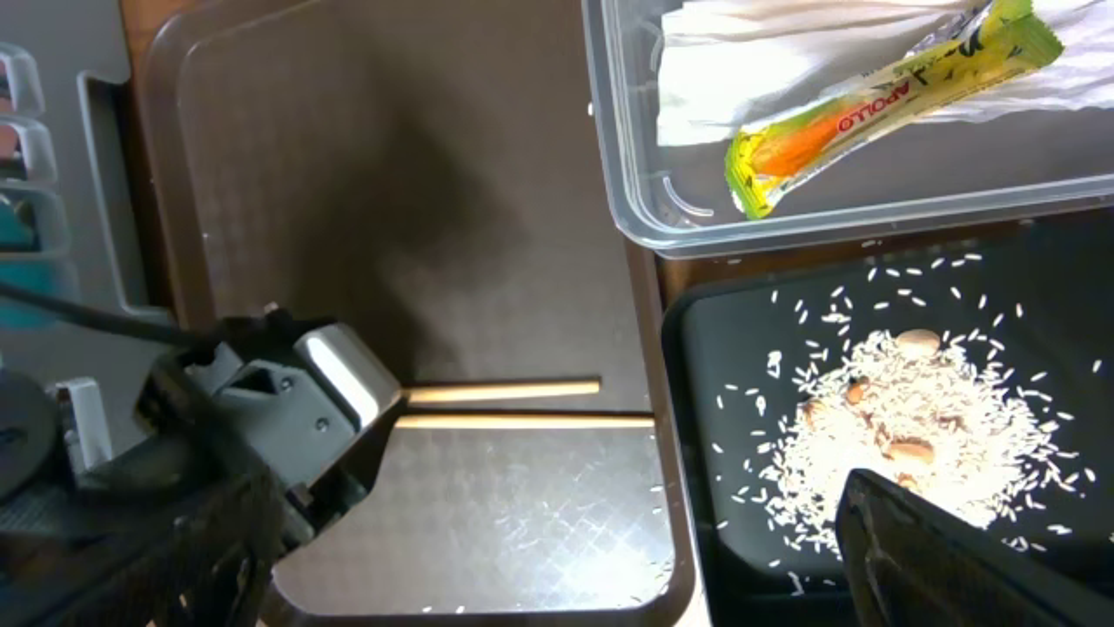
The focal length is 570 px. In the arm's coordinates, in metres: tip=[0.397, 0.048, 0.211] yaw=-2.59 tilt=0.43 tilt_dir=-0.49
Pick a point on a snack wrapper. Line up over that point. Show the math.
Snack wrapper: pixel (1003, 44)
Where the gripper would land: (644, 355)
Gap right in the picture ≈ 0.144 m
Gap up in the picture ≈ 0.135 m
Picture right, in the arm's axes = (cos(yaw), sin(yaw)) = (cos(-2.59), sin(-2.59)) = (-0.852, -0.524)
Picture up, in the arm's axes = (-sin(yaw), cos(yaw)) = (0.524, -0.852)
Move = gap right × picture right + gap up × picture up = 0.144 × (-0.852, -0.524) + 0.135 × (0.524, -0.852) = (-0.052, -0.190) m
New position = tip + move = (0.397, 0.048) + (-0.052, -0.190) = (0.345, -0.142) m
Length of the move = √((-0.052)² + (-0.190)²) = 0.197 m
Lined up before moving (within 0.02 m)? 0.197 ≥ 0.02, so no
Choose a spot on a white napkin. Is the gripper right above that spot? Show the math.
White napkin: pixel (756, 53)
Where the gripper would land: (644, 355)
Gap right in the picture ≈ 0.051 m
Gap up in the picture ≈ 0.145 m
Picture right, in the arm's axes = (cos(yaw), sin(yaw)) = (cos(-2.59), sin(-2.59)) = (-0.852, -0.524)
Picture up, in the arm's axes = (-sin(yaw), cos(yaw)) = (0.524, -0.852)
Move = gap right × picture right + gap up × picture up = 0.051 × (-0.852, -0.524) + 0.145 × (0.524, -0.852) = (0.033, -0.150) m
New position = tip + move = (0.397, 0.048) + (0.033, -0.150) = (0.430, -0.102) m
Length of the move = √(0.033² + (-0.150)²) = 0.154 m
Lined up (within 0.02 m)? 0.154 ≥ 0.02, so no
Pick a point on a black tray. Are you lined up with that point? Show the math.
Black tray: pixel (1041, 269)
Where the gripper would land: (644, 355)
Gap right in the picture ≈ 0.179 m
Gap up in the picture ≈ 0.047 m
Picture right, in the arm's axes = (cos(yaw), sin(yaw)) = (cos(-2.59), sin(-2.59)) = (-0.852, -0.524)
Picture up, in the arm's axes = (-sin(yaw), cos(yaw)) = (0.524, -0.852)
Move = gap right × picture right + gap up × picture up = 0.179 × (-0.852, -0.524) + 0.047 × (0.524, -0.852) = (-0.128, -0.134) m
New position = tip + move = (0.397, 0.048) + (-0.128, -0.134) = (0.269, -0.086) m
Length of the move = √((-0.128)² + (-0.134)²) = 0.185 m
Lined up (within 0.02 m)? 0.185 ≥ 0.02, so no
